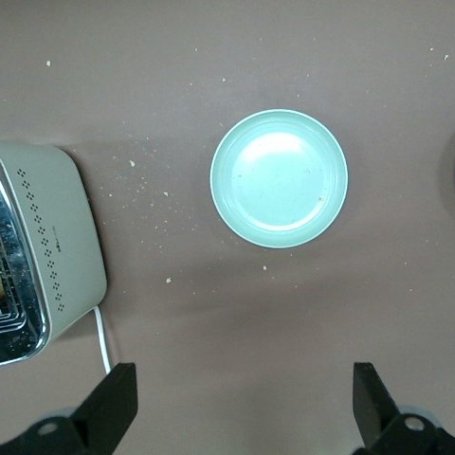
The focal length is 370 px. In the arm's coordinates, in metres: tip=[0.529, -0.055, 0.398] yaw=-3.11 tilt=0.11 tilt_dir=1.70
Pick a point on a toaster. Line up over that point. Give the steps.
Toaster: at (25, 189)
Spot straight below the gripper: (259, 222)
Offset right in the picture ≈ -0.251 m
Offset up in the picture ≈ 0.067 m
Picture right, in the arm's axes = (cos(yaw), sin(yaw)) = (cos(-3.11), sin(-3.11)) = (-1.000, -0.032)
Picture up, in the arm's axes = (-sin(yaw), cos(yaw)) = (0.032, -1.000)
Move = offset right × picture right + offset up × picture up = -0.251 × (-1.000, -0.032) + 0.067 × (0.032, -1.000) = (0.253, -0.059) m
Target = tip + move = (0.529, -0.055) + (0.253, -0.059) = (0.782, -0.114) m
Length of the move = √(0.253² + (-0.059)²) = 0.260 m
Lined up before the move (within 0.02 m)? 0.260 ≥ 0.02, so no
